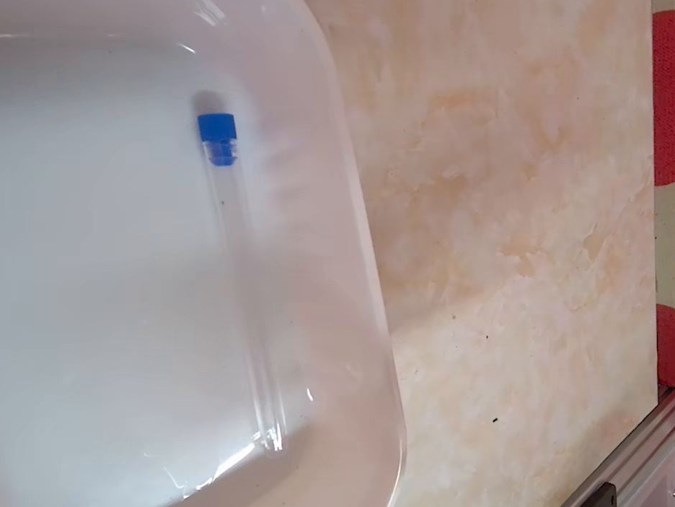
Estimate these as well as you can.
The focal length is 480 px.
How far apart are the surface at x=123, y=9 and the surface at x=68, y=175 in real space, point to point? (in centimeters) 6
Camera-to-surface at x=350, y=458 range? (in centimeters) 25
From where this photo was taken, how far away is the surface at x=301, y=275? (in centimeters) 26
which one is more distant the surface at x=68, y=175 or the surface at x=641, y=18 surface at x=641, y=18
If I drew a straight line from the surface at x=95, y=288 to the surface at x=301, y=275, how long would it be? (in centimeters) 9
Give me the depth of the surface at x=123, y=9. (in centimeters) 21
How distant is the surface at x=350, y=458 from the surface at x=641, y=18? (in centimeters) 50
distance camera the surface at x=95, y=288
(in centimeters) 22
